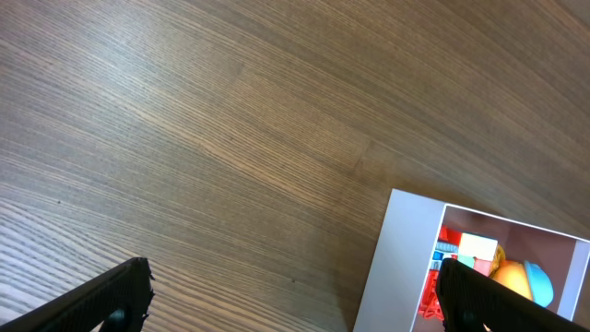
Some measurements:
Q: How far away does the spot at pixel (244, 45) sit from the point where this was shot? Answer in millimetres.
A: ~308 millimetres
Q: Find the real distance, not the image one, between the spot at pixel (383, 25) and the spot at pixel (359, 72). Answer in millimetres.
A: ~62 millimetres
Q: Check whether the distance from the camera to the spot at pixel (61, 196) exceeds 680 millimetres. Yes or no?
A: No
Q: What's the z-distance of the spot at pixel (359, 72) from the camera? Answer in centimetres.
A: ~33.6 centimetres
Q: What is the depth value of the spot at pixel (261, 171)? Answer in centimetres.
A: ~32.0 centimetres
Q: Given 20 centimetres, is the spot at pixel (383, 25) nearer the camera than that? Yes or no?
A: No
